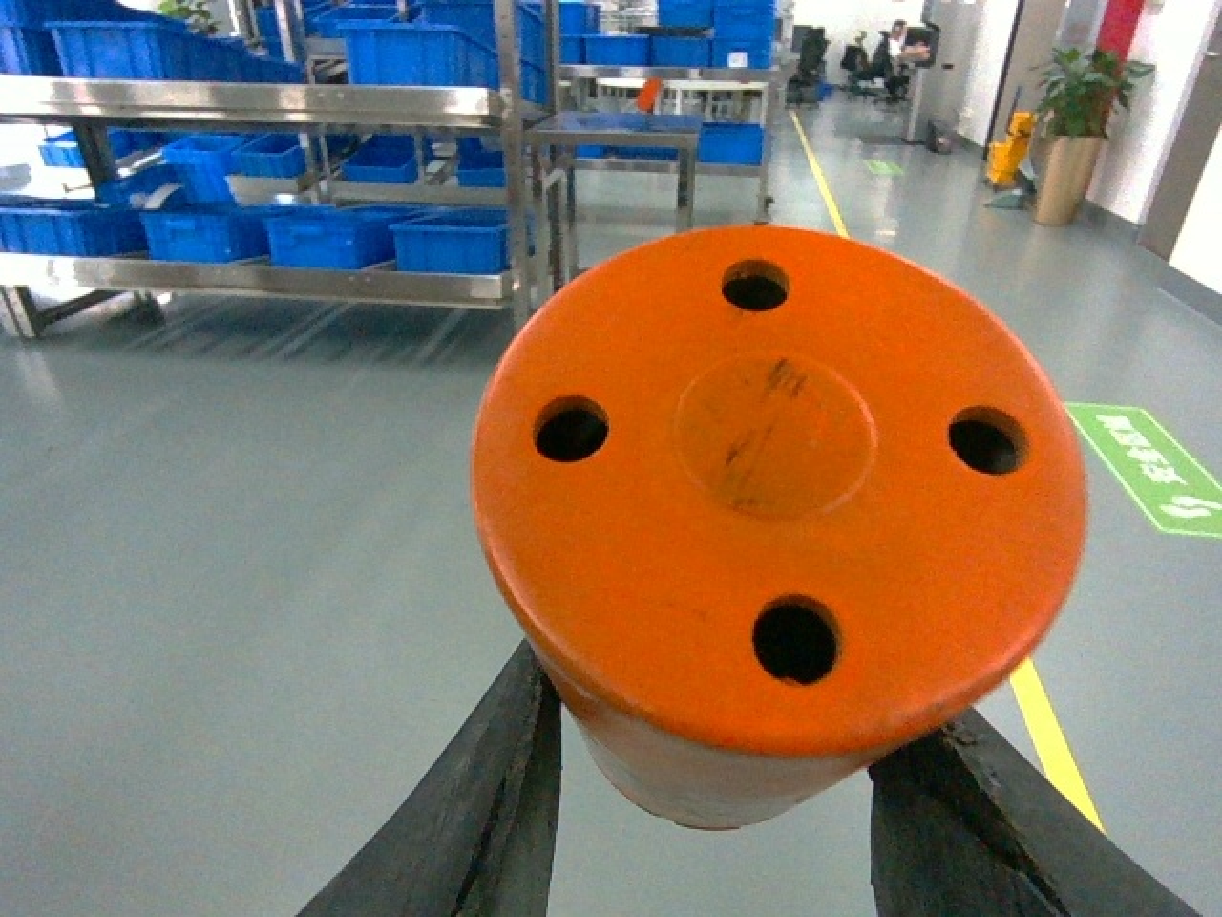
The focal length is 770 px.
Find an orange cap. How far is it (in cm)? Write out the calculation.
Pixel: (783, 497)
Opposite edges: (523, 627), (1029, 356)
Span in the image = sqrt((1029 - 523)**2 + (627 - 356)**2) = 574 px
Actual span ~ 5.0 cm
Distance from the camera = focal length * actual span / span in the image = 770 * 5.0 / 574 = 6.7 cm
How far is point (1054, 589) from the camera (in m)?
0.065
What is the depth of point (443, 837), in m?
0.066
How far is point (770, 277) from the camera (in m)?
0.070
